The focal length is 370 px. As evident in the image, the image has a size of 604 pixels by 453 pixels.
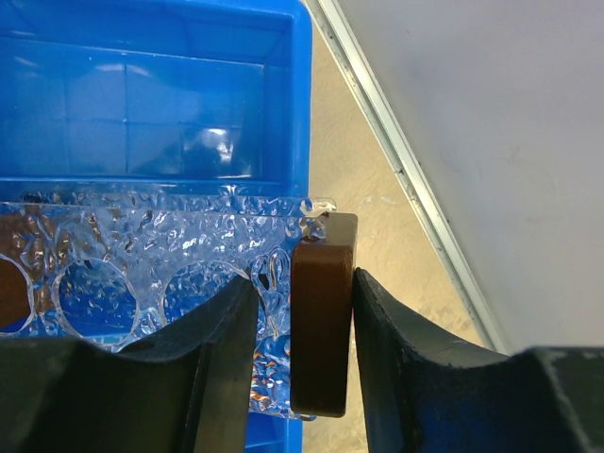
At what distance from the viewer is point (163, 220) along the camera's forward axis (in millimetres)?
133

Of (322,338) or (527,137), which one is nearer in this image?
(322,338)

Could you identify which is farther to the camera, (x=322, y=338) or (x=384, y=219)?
(x=384, y=219)

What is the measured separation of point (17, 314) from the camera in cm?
14.8

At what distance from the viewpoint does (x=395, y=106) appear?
0.318m

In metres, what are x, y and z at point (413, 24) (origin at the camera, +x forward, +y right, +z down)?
(0.258, 0.073, -0.146)

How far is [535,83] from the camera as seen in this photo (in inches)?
8.27

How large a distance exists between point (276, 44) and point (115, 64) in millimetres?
105

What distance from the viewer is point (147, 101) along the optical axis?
23.9cm

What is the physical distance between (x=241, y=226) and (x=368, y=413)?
0.236 feet

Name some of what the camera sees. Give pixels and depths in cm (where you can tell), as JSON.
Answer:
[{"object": "smooth brown block", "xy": [323, 283], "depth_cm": 11.2}, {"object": "clear dimpled plastic holder", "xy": [142, 245]}]

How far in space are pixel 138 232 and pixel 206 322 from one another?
2.45 inches

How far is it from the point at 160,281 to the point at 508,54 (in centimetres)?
22.3

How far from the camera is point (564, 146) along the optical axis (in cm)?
21.7

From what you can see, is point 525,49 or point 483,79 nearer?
point 525,49

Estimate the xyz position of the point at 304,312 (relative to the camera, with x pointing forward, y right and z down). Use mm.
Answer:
(115, -2, 25)

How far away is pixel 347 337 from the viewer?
0.377 feet

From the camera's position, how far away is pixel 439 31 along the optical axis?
24.4 cm
